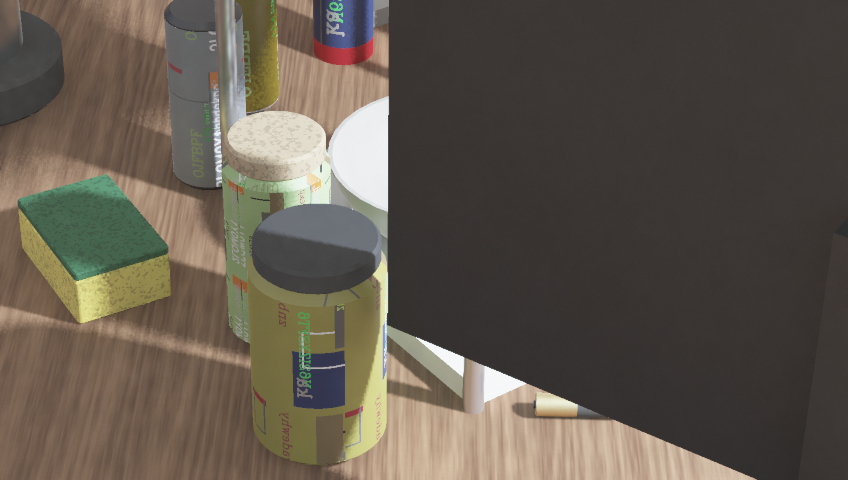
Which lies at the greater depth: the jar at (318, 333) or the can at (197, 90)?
the can
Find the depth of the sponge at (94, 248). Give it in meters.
approximately 1.40 m
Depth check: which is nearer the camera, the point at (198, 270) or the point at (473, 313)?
the point at (473, 313)
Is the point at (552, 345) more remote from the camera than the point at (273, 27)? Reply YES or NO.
NO
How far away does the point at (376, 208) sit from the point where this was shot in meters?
approximately 1.38 m
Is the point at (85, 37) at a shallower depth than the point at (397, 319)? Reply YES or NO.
NO
